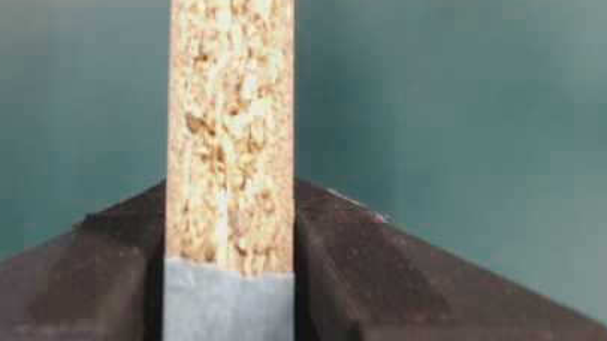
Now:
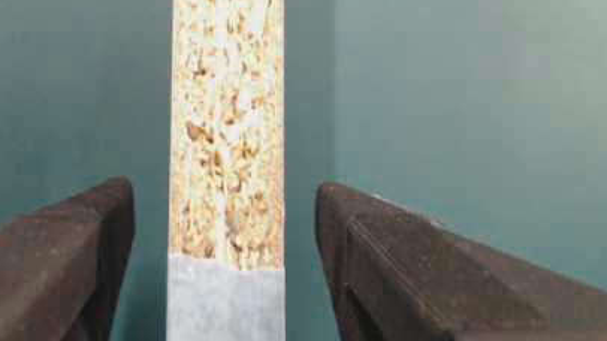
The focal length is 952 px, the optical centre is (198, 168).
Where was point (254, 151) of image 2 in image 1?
moved
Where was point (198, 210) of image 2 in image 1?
moved
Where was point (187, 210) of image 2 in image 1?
moved
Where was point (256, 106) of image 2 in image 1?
moved
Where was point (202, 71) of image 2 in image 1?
moved
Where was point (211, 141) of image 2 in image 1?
moved
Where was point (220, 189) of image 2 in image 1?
moved
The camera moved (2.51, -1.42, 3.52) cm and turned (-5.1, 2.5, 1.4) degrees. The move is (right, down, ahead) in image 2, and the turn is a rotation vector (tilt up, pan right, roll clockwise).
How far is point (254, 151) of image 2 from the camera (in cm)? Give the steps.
Same point in image 1: it moved, so can't triangulate
Depth by eye ≈ 4.7 cm
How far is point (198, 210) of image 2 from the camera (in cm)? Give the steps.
Same point in image 1: it moved, so can't triangulate
Depth by eye ≈ 4.7 cm
